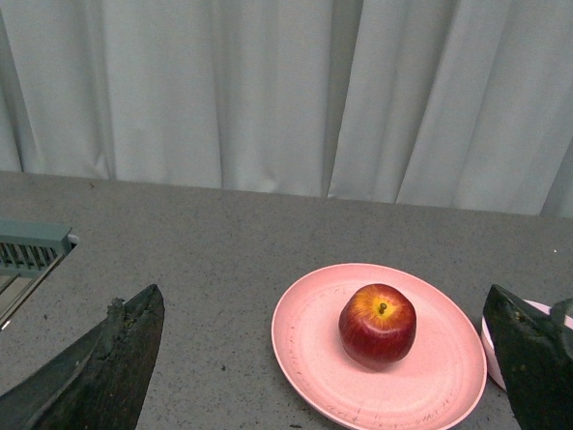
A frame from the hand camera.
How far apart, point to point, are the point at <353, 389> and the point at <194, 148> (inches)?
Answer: 19.6 inches
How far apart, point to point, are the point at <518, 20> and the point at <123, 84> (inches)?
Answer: 24.3 inches
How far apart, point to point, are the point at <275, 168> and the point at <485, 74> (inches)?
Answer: 14.4 inches
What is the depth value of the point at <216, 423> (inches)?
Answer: 13.9 inches
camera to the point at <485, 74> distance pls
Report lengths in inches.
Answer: 22.9 inches
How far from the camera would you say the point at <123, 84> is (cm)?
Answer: 65.5 centimeters
